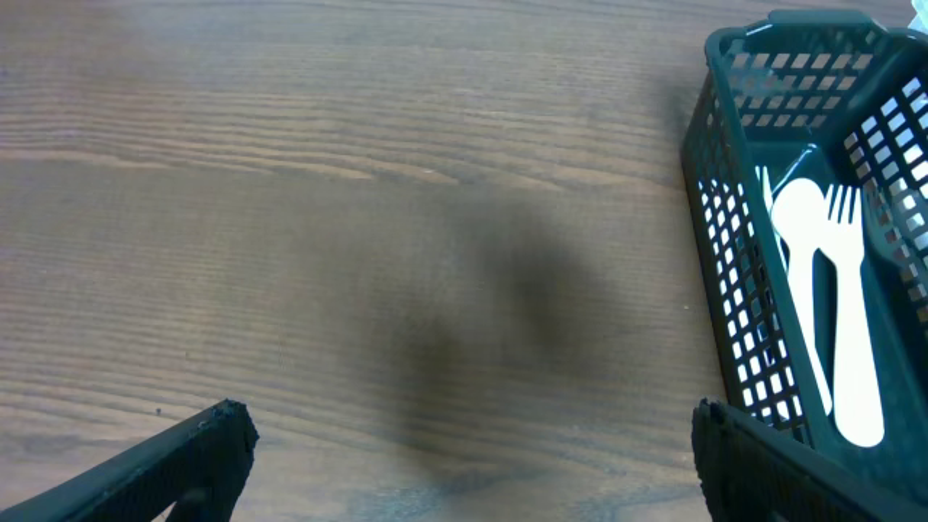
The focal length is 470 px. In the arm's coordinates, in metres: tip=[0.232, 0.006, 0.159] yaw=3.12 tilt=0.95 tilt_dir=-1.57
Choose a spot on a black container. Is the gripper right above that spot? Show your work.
Black container: at (725, 276)
Going straight down, the gripper lands at: (473, 482)
Gap right in the image ≈ 0.142 m
Gap up in the image ≈ 0.103 m
Image right, in the arm's axes = (cos(yaw), sin(yaw)) = (cos(3.12), sin(3.12)) = (-1.000, 0.022)
Image up, in the arm's axes = (-sin(yaw), cos(yaw)) = (-0.022, -1.000)
Move = gap right * image right + gap up * image up = 0.142 * (-1.000, 0.022) + 0.103 * (-0.022, -1.000) = (-0.144, -0.100) m
Goal = tip + move = (0.232, 0.006) + (-0.144, -0.100) = (0.088, -0.094) m
Length of the move = sqrt((-0.144)^2 + (-0.100)^2) = 0.175 m
Lined up (within 0.02 m)? 0.175 >= 0.02, so no
